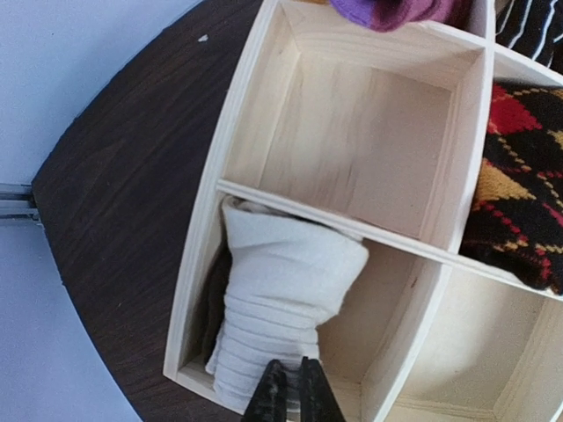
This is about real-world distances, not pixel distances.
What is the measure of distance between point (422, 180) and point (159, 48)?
0.607 feet

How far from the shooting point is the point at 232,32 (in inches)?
6.09

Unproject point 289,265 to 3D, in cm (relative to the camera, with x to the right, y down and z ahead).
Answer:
(0.0, 1.6, 10.0)

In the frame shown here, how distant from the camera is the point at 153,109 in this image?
0.546ft

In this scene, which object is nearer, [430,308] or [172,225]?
[430,308]

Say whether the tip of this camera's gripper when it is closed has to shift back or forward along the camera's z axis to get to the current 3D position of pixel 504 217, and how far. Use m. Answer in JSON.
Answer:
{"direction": "back", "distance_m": 0.018}

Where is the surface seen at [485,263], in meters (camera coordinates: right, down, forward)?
(0.066, 0.015, 0.085)

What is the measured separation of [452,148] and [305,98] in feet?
0.249

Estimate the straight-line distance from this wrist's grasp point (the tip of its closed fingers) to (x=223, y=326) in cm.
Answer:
3.1

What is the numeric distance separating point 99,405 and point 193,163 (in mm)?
224

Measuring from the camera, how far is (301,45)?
0.134 meters

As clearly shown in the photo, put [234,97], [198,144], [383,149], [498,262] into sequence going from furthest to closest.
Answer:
[198,144]
[383,149]
[234,97]
[498,262]

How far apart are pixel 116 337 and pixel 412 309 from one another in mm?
194

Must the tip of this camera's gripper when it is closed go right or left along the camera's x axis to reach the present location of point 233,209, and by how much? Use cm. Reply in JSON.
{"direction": "left", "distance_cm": 2.2}

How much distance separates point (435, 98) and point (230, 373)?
0.508 feet

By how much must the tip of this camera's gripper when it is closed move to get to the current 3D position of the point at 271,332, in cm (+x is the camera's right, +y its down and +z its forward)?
(-0.7, -1.5, 0.0)

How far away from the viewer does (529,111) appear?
0.082 meters

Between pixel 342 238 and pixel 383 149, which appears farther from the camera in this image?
pixel 383 149

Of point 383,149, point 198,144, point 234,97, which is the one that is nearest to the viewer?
point 234,97

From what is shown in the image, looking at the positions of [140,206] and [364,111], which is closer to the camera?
[364,111]

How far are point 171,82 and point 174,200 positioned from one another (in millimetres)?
76

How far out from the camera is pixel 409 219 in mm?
134

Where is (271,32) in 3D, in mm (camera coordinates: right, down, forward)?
(-7, -76, 104)

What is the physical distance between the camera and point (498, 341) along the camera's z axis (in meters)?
0.123

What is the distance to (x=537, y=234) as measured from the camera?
0.068 m

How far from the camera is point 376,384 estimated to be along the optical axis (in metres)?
0.113

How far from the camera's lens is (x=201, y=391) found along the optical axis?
0.357ft
